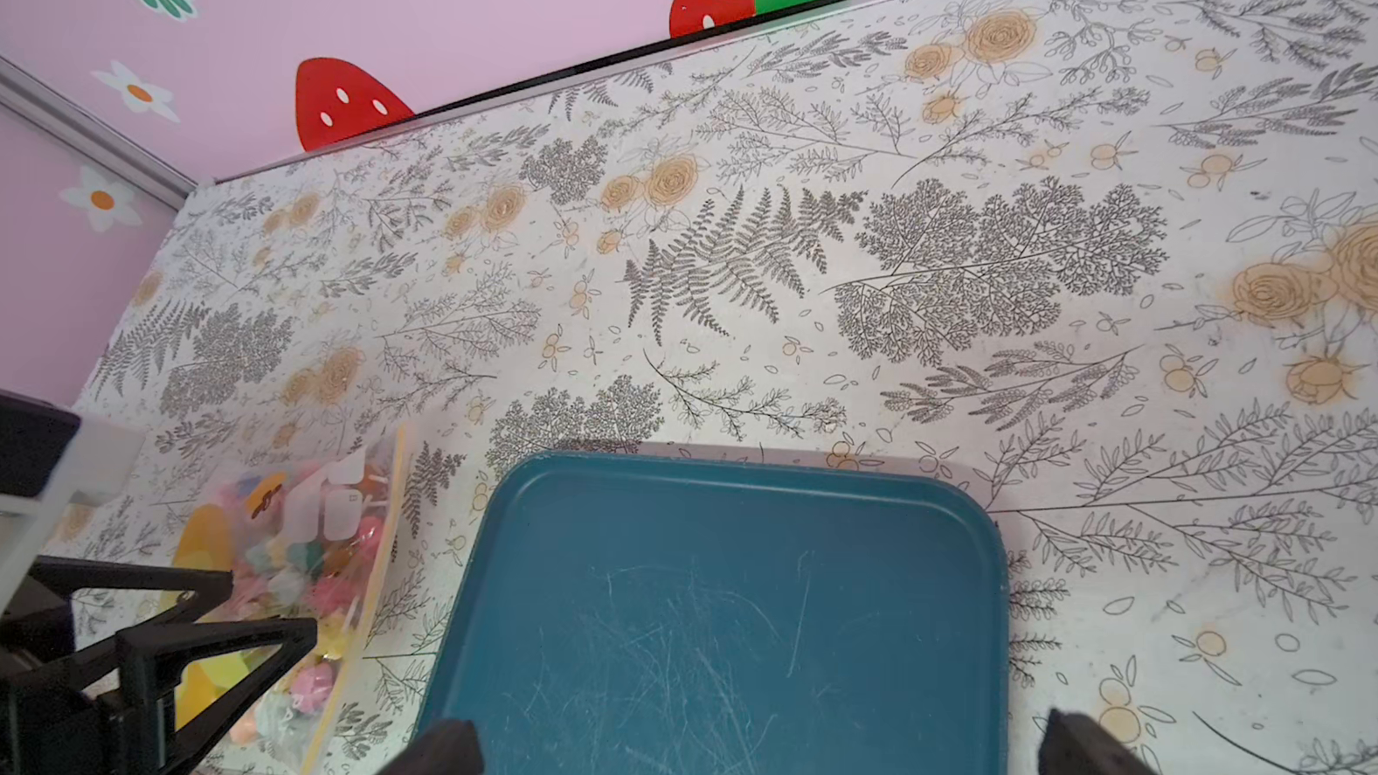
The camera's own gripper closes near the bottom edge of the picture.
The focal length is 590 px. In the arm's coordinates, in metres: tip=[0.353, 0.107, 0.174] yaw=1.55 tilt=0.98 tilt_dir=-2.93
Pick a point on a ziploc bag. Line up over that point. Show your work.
Ziploc bag: at (293, 525)
Where the gripper would land: (892, 751)
Offset right in the picture ≈ -0.330 m
Offset up in the picture ≈ 0.105 m
Picture right, in the arm's axes = (cos(yaw), sin(yaw)) = (cos(1.55), sin(1.55)) = (0.021, 1.000)
Picture up, in the arm's axes = (-sin(yaw), cos(yaw)) = (-1.000, 0.021)
Move = offset right × picture right + offset up × picture up = -0.330 × (0.021, 1.000) + 0.105 × (-1.000, 0.021) = (-0.112, -0.328) m
Goal = tip + move = (0.353, 0.107) + (-0.112, -0.328) = (0.241, -0.221) m
Length of the move = √((-0.112)² + (-0.328)²) = 0.347 m
Lined up to begin with (within 0.02 m)? 0.347 ≥ 0.02, so no
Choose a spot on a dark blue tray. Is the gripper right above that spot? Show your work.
Dark blue tray: at (724, 660)
Where the gripper would land: (892, 751)
Offset right in the picture ≈ -0.070 m
Offset up in the picture ≈ 0.034 m
Picture right, in the arm's axes = (cos(yaw), sin(yaw)) = (cos(1.55), sin(1.55)) = (0.021, 1.000)
Picture up, in the arm's axes = (-sin(yaw), cos(yaw)) = (-1.000, 0.021)
Move = offset right × picture right + offset up × picture up = -0.070 × (0.021, 1.000) + 0.034 × (-1.000, 0.021) = (-0.035, -0.069) m
Goal = tip + move = (0.353, 0.107) + (-0.035, -0.069) = (0.318, 0.038) m
Length of the move = √((-0.035)² + (-0.069)²) = 0.077 m
Lined up (within 0.02 m)? 0.077 ≥ 0.02, so no
